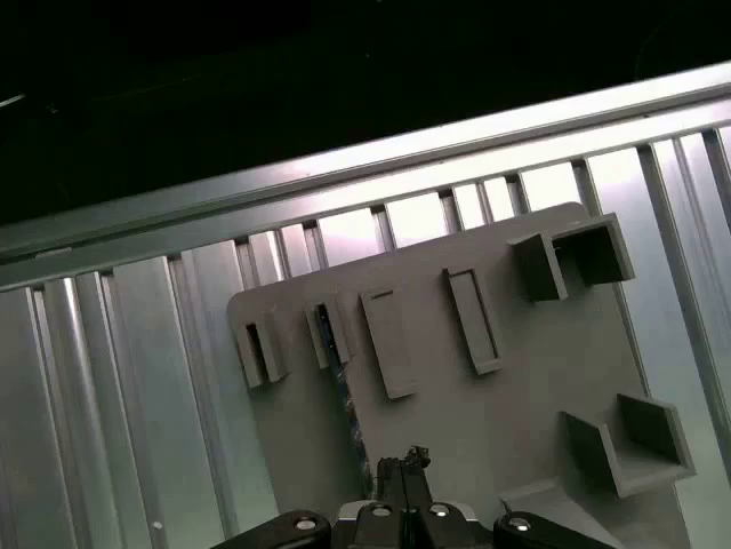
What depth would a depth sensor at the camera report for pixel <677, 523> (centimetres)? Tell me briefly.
25.6 cm from the camera.

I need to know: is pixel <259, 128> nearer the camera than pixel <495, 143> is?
no

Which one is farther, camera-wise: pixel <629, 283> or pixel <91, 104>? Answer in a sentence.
Pixel <91, 104> sits farther back.

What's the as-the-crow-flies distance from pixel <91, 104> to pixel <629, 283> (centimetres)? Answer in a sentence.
That's roughly 114.7 cm.

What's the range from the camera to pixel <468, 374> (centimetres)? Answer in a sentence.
The camera is 25.1 cm from pixel <468, 374>.

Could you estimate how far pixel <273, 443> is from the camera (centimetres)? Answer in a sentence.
I'd estimate 24.9 cm.

